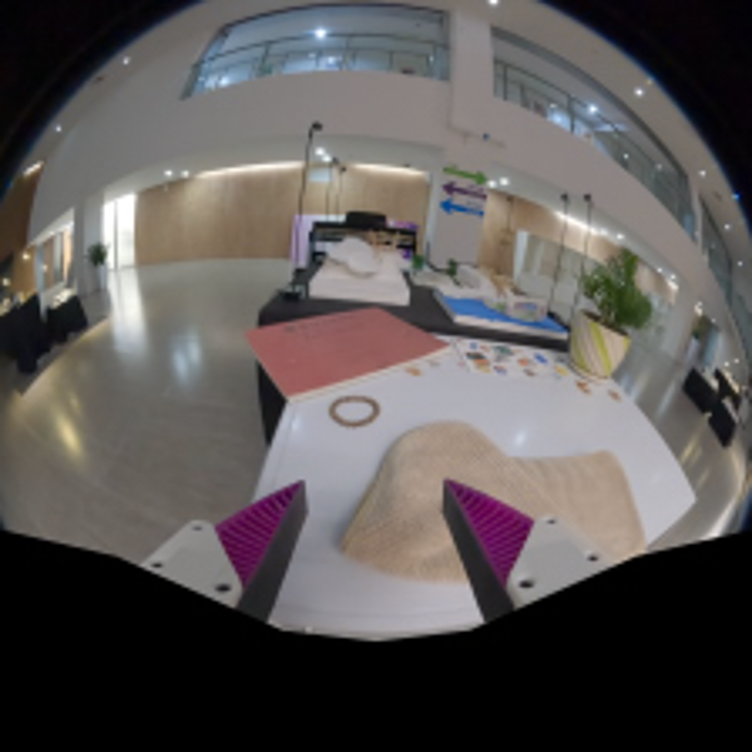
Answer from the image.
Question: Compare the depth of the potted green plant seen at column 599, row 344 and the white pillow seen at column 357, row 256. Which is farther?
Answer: the white pillow

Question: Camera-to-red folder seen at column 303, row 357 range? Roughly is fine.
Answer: 0.52 m

